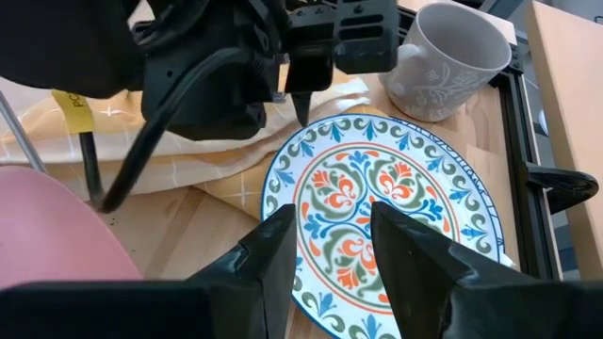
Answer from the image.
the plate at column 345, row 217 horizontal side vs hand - Right.
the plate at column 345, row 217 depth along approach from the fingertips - 130 mm.
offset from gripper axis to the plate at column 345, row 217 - Right: 25 mm, down: 72 mm.
